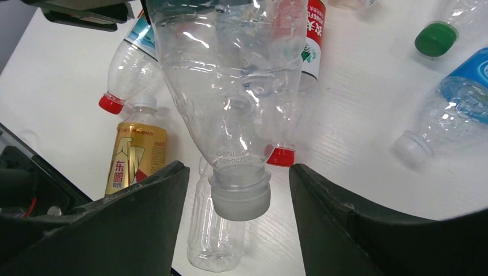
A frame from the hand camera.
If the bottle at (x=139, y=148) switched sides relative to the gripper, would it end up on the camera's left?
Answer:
no
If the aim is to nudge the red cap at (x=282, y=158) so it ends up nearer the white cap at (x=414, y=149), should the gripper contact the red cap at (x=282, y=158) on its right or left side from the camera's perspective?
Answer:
left
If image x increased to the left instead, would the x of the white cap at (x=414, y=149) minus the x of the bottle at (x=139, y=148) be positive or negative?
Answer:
negative
